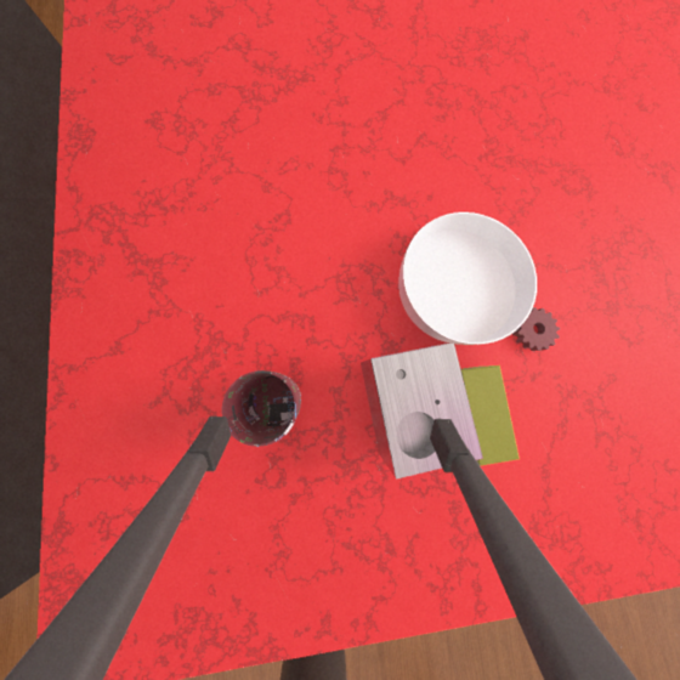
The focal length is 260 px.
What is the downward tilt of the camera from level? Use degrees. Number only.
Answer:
81
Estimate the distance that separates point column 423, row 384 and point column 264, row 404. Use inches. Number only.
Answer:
5
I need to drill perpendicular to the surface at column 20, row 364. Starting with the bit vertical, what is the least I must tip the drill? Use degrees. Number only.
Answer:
90
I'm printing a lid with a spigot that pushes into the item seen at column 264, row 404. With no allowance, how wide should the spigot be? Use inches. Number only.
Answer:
2
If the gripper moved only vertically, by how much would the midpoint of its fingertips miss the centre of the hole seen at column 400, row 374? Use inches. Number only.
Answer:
2
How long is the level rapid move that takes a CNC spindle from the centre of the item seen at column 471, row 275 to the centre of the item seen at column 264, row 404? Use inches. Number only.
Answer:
8
